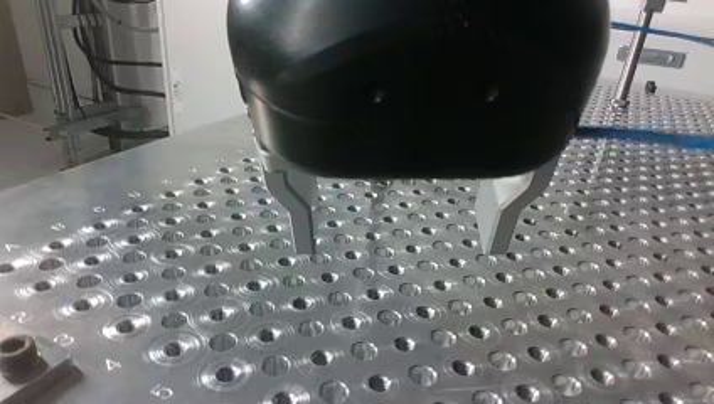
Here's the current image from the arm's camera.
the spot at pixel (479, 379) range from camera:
15.8cm.
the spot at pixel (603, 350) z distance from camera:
17.5cm.
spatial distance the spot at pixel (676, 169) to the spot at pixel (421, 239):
22.7cm.
